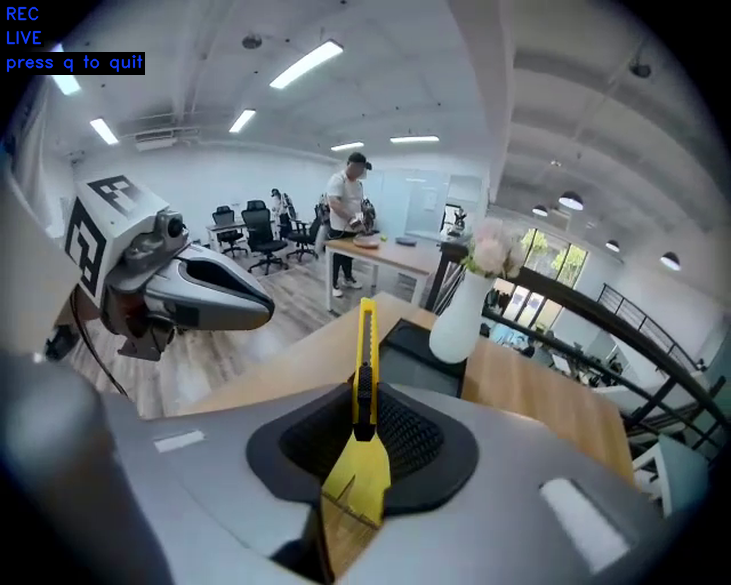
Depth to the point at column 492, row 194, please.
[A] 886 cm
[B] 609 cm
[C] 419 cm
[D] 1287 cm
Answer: C
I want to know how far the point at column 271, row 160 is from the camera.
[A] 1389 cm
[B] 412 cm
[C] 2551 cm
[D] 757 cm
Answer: B
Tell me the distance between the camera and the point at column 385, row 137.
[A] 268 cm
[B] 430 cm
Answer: B
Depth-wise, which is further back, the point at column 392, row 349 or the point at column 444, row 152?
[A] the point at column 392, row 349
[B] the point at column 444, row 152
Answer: B
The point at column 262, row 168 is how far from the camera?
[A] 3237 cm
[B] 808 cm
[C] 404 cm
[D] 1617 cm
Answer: C
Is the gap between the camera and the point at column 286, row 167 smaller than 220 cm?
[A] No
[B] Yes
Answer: A
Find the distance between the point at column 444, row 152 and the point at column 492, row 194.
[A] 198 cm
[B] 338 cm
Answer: A
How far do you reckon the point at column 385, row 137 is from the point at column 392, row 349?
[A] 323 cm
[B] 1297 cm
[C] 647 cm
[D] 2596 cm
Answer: C
